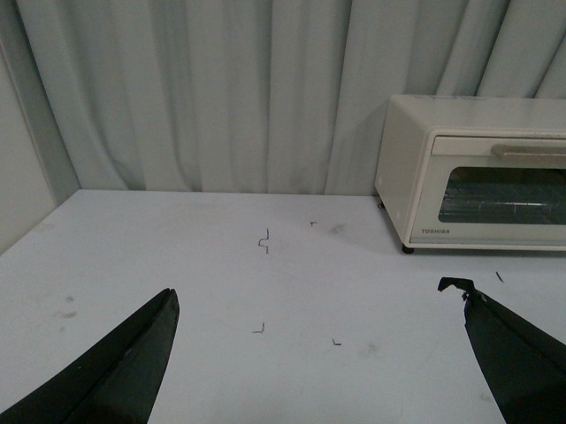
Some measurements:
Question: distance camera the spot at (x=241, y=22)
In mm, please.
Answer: 524 mm

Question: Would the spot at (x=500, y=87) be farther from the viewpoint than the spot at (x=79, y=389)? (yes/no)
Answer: yes

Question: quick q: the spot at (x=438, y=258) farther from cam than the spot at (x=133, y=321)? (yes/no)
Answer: yes

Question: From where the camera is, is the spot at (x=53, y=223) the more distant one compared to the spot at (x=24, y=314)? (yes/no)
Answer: yes

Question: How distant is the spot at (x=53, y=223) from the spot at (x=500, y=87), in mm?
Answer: 778 mm

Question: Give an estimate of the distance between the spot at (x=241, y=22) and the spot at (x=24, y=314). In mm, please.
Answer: 490 mm

